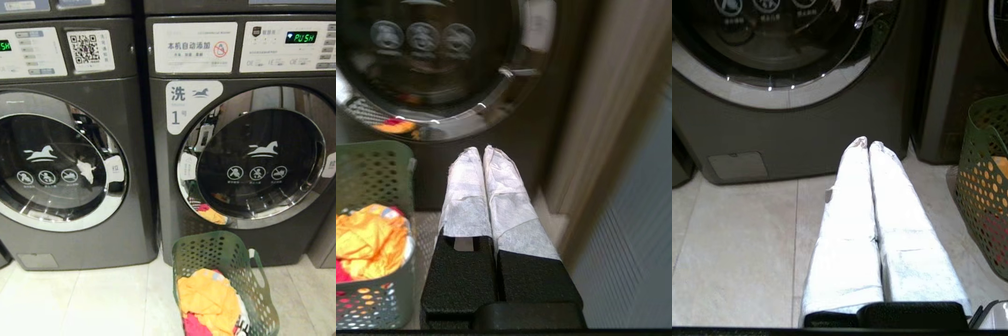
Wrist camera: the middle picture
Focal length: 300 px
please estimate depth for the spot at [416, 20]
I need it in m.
The depth is 0.553 meters.
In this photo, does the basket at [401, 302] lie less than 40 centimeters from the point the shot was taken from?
No.
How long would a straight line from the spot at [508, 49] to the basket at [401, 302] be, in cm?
About 54.3 centimeters apart.
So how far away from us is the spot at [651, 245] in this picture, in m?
The camera is 0.371 meters from the spot at [651, 245].
